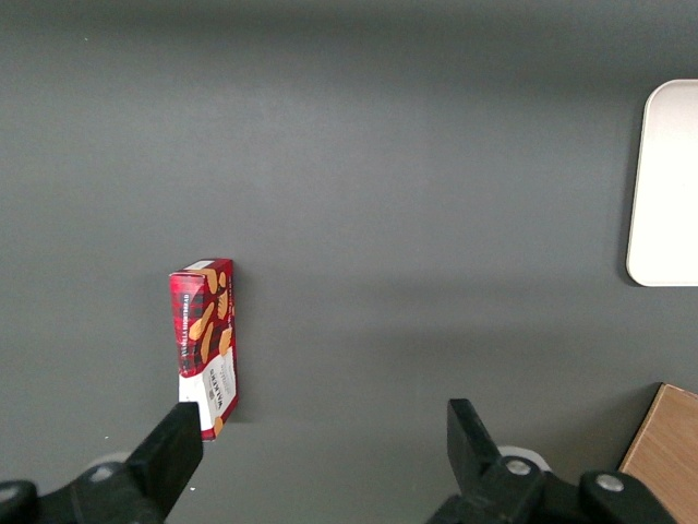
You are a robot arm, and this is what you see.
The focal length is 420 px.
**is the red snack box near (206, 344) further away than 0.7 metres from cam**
No.

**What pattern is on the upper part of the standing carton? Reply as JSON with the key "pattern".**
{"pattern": "plaid"}

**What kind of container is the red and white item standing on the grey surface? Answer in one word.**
Box

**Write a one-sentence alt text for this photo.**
A small upright carton stands on a plain grey surface between a robot gripper's black fingers, with a pale rounded panel and a brown wooden piece at the right edge.

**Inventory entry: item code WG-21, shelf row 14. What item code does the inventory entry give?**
Item code WG-21

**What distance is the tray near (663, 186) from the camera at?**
0.537 metres.

